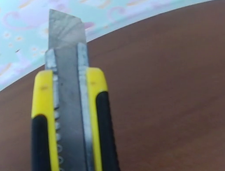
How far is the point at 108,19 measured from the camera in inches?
13.24

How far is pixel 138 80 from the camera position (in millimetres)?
252

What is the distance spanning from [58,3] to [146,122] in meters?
0.23

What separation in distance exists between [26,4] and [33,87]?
0.502 feet

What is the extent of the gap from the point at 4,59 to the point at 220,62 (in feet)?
1.29

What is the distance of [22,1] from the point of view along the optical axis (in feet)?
0.82

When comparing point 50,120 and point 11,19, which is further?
point 11,19

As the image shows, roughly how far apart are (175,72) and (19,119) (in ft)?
0.87

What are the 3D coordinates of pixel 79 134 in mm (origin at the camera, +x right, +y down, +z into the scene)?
(-12, 18, 66)

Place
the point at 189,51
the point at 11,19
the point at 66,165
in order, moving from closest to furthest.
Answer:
the point at 66,165, the point at 189,51, the point at 11,19

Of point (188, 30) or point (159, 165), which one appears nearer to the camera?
point (159, 165)

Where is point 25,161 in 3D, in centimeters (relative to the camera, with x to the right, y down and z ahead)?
(-13.5, 11.6, 24.8)

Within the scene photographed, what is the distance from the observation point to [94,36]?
0.35m

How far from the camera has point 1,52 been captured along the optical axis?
0.32 m

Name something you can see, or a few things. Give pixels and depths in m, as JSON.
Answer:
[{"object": "yellow-and-black utility knife", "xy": [72, 152], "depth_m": 0.063}]

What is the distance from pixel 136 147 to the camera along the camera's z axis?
0.689ft

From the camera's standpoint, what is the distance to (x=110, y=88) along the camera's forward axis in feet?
0.85

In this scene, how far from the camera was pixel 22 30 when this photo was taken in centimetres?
30.0
